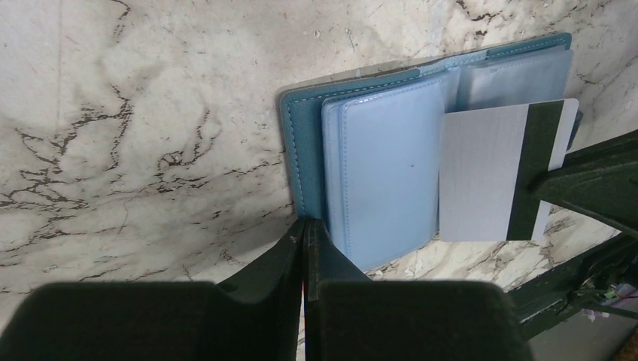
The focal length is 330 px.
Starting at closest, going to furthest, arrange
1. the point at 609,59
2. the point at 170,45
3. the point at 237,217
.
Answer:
the point at 170,45, the point at 237,217, the point at 609,59

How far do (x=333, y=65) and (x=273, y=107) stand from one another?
2.8 centimetres

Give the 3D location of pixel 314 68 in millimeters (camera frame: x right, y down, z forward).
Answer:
(-3, -43, 120)

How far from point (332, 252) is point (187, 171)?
6.1 cm

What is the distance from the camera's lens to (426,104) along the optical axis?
138 mm

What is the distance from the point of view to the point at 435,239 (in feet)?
0.68

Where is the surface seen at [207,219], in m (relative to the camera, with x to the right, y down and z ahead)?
(-0.046, 0.014, 0.132)

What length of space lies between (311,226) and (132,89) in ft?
0.26

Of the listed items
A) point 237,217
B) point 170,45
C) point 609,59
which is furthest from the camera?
point 609,59

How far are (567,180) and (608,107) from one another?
0.12 m

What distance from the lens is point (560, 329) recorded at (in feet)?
1.39

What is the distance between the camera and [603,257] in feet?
1.13

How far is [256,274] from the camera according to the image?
83 millimetres

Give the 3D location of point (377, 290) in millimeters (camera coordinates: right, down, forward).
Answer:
(6, 11, 33)

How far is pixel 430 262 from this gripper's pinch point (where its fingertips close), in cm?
11.0

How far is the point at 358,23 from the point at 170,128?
77 mm

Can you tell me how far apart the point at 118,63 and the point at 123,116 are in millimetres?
16

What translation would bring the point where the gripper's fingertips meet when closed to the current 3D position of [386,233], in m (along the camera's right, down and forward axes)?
(0.039, 0.006, 0.014)

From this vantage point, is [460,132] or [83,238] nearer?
[83,238]

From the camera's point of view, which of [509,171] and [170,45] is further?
[509,171]

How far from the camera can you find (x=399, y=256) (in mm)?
177

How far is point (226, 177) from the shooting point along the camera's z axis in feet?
0.41

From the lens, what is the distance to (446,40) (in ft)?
0.46

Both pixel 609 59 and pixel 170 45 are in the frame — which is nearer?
pixel 170 45

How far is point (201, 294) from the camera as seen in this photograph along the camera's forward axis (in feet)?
0.11

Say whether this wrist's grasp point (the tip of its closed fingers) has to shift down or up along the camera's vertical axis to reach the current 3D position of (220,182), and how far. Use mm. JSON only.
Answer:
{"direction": "up", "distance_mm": 19}

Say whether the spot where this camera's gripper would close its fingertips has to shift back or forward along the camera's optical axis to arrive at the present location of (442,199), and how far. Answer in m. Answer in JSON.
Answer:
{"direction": "forward", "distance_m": 0.020}
